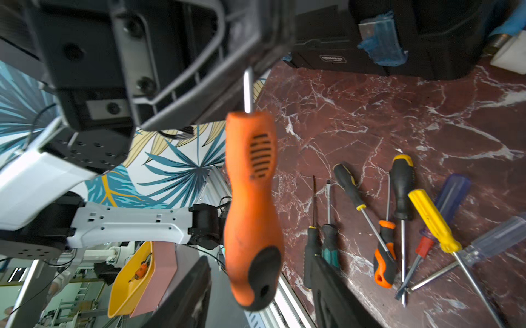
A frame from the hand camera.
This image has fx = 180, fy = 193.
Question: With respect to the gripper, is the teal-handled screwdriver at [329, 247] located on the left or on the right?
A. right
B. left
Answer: A.

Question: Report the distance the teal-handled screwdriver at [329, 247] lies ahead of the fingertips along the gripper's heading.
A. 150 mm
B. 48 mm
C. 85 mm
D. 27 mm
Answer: A.

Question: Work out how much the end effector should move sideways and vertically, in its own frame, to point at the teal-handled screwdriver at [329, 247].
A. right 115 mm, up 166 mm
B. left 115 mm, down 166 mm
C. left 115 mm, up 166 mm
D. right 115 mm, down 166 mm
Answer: D.

